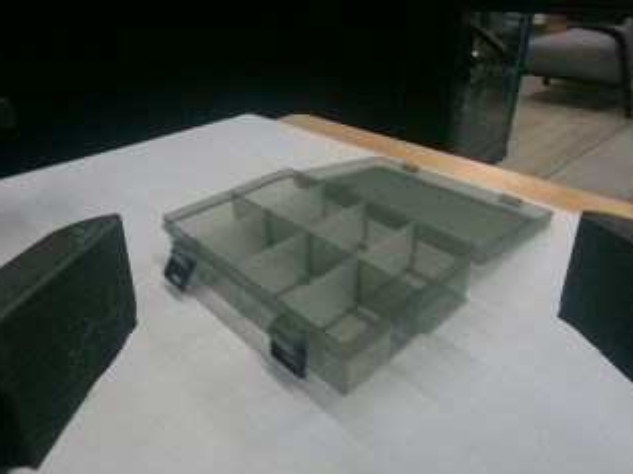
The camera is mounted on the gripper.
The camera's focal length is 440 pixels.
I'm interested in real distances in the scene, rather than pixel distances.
The distance of the spot at pixel column 603, row 434 from the spot at pixel column 551, row 376 is about 3.8 cm.
The distance between the camera and the spot at pixel column 551, row 376 comes out to 24.6 cm.
The camera is separated from the spot at pixel column 429, row 213 by 40.3 cm.
The camera is separated from the spot at pixel column 197, row 185 by 47.9 cm.
The range from the camera to the spot at pixel column 541, row 450 is 20.8 cm.
From the viewpoint of this photo, the spot at pixel column 603, row 434 is 21.4 cm away.
Between the spot at pixel column 507, row 75 and the spot at pixel column 501, row 302, the greater distance from the camera belongs to the spot at pixel column 507, row 75.
